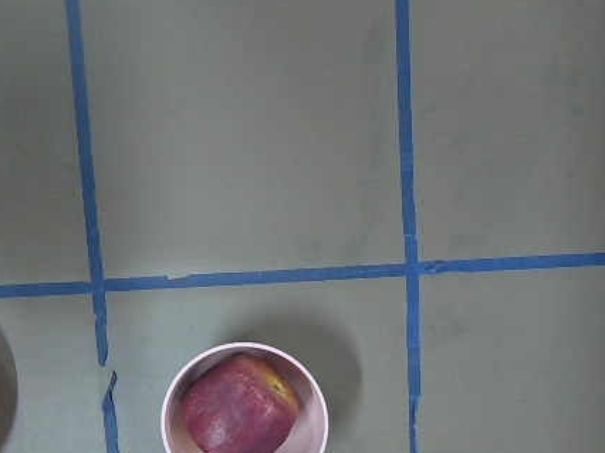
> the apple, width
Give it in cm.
About 7.9 cm
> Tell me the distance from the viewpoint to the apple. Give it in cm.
About 48.3 cm
